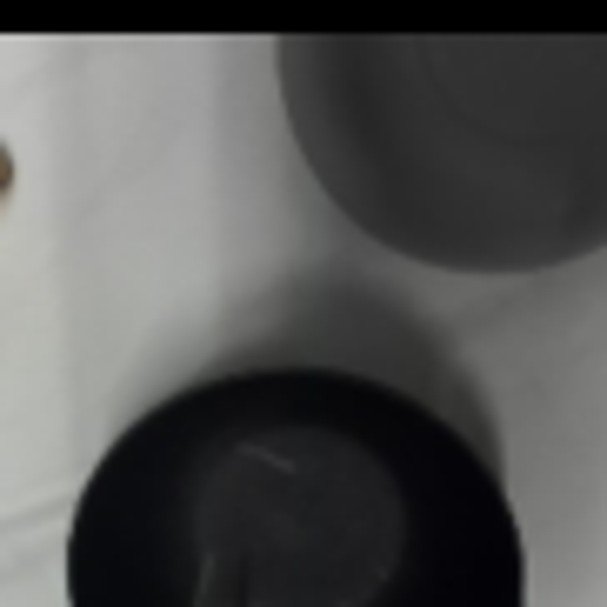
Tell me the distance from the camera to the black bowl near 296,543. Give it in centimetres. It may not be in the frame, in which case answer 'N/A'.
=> roughly 35.3 cm
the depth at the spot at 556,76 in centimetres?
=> roughly 26.9 cm
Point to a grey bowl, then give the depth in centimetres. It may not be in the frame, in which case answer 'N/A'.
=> 516,143, 27.2 cm
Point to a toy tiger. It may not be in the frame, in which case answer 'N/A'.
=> N/A
